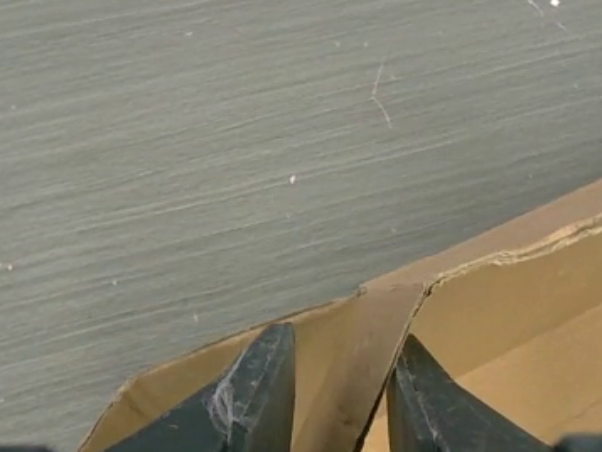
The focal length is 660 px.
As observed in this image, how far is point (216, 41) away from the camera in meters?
0.49

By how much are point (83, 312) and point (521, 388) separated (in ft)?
0.86

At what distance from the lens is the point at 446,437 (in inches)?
3.21

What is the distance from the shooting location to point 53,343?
39.4cm

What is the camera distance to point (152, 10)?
1.667 ft

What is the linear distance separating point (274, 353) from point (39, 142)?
38.2cm

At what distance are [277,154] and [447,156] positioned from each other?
0.382ft

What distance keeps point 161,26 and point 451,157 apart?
235 millimetres

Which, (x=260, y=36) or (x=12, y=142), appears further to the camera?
(x=260, y=36)

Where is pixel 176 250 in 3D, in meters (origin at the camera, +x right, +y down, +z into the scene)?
(-0.078, 0.016, 0.420)

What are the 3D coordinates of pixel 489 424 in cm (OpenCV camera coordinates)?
(2.6, 2.7, 8.7)

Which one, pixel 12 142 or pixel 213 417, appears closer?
pixel 213 417

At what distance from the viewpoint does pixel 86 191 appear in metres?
0.44

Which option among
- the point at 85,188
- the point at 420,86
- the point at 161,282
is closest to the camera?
the point at 161,282

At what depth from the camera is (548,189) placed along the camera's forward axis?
0.44 m

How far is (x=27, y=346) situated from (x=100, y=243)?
75mm

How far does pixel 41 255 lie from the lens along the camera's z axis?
42.0cm

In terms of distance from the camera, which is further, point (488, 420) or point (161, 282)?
point (161, 282)

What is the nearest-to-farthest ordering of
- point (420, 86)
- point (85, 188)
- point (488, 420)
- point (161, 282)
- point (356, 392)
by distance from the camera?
point (488, 420) → point (356, 392) → point (161, 282) → point (85, 188) → point (420, 86)

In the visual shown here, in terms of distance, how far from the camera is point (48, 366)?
388mm

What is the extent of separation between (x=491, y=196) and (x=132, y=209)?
23.6 cm

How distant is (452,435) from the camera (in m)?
0.08

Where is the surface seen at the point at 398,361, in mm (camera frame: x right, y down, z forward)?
(18, 25, 118)
